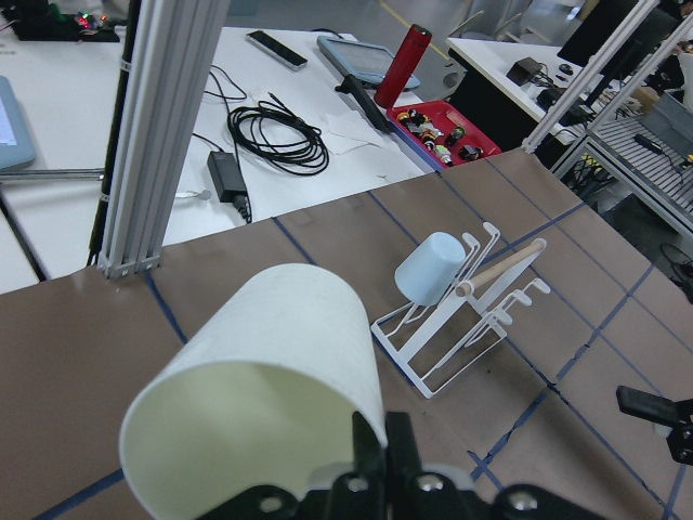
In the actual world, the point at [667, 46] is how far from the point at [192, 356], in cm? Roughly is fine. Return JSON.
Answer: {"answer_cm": 200}
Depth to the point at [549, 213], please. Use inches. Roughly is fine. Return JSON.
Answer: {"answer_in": 49}
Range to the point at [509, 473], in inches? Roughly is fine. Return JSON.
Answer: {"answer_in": 27}
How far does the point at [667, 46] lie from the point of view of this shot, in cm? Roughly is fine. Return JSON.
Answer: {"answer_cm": 164}
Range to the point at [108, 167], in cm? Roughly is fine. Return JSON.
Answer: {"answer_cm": 52}
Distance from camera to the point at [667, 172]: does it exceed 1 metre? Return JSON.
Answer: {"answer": true}
